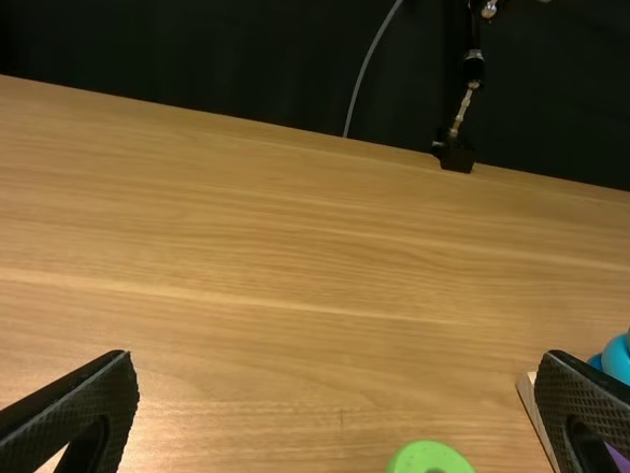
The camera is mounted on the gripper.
What's the range from the camera to the point at <582, 67>? Answer: Roughly 65.1 centimetres.
What's farther from the viewpoint: the point at <90, 443> or the point at <337, 367>? Answer: The point at <337, 367>.
What's the distance from my viewpoint to the point at <252, 229>? Answer: Roughly 38.5 centimetres.
Which is closest to the camera between the point at <148, 203> and the point at <377, 138>? Answer: The point at <148, 203>.
